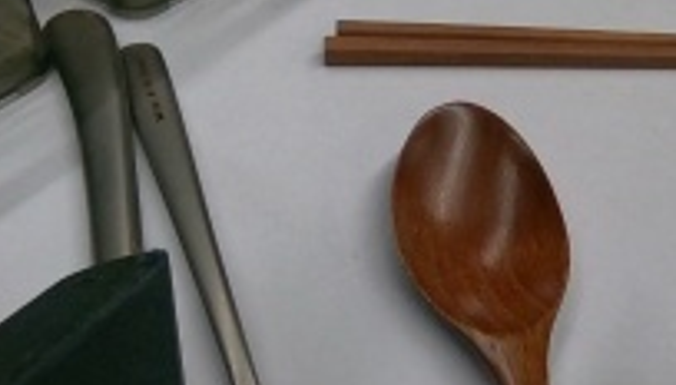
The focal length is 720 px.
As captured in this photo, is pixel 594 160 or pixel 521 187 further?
pixel 594 160

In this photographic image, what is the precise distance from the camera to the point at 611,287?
16.9 cm

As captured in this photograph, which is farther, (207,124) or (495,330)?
(207,124)

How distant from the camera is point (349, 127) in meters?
0.207

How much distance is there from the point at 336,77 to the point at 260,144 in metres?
0.036

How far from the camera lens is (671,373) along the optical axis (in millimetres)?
152

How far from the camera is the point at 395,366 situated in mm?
154

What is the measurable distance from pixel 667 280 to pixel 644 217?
21 millimetres

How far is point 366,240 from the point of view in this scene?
0.179 m

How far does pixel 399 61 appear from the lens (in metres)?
0.225

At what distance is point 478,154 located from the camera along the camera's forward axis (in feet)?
0.590

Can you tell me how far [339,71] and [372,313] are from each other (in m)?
0.088

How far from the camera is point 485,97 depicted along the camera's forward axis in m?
0.217

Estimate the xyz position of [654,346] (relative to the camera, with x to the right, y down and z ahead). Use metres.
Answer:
(0.074, 0.036, 0.157)

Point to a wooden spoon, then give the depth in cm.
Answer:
[492,280], 15.9 cm

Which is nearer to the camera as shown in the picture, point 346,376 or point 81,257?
point 346,376

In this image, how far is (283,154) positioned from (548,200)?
72 mm

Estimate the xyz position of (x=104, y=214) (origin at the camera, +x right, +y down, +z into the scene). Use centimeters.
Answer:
(-5.3, 0.5, 17.9)
